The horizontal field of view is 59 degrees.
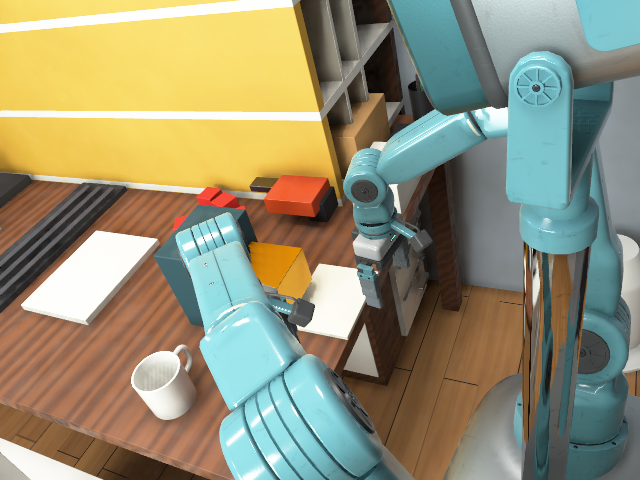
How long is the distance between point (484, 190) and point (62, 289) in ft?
4.171

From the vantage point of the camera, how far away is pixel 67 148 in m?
1.696

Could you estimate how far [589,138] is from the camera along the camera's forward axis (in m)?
0.391

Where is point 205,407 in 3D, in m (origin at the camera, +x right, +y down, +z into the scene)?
(-0.208, 0.304, 1.019)

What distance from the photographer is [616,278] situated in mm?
697

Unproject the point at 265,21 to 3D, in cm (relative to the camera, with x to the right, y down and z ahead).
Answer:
(-11.0, -44.0, 112.9)

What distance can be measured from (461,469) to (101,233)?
110.5cm

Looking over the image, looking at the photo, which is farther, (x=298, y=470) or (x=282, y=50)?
(x=282, y=50)

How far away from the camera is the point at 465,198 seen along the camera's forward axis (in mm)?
1862

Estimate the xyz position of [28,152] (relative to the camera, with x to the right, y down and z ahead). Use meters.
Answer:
(-0.934, -0.280, 1.796)

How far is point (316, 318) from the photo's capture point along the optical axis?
1111mm

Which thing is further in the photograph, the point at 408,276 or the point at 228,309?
the point at 408,276

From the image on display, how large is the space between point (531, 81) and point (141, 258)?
4.003ft

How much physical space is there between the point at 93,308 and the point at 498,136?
0.976 metres

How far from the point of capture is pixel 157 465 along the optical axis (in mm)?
1831

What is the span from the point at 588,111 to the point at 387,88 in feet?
4.278

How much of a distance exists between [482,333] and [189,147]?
116.7 cm

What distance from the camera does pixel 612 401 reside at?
2.449 ft

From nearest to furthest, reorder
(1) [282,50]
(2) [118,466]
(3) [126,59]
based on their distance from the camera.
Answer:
(1) [282,50]
(3) [126,59]
(2) [118,466]

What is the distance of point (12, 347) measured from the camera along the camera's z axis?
4.148ft

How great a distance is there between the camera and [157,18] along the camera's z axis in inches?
48.55

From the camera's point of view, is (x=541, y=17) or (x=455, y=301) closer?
(x=541, y=17)

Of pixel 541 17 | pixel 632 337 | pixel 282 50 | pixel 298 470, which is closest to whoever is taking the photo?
pixel 541 17
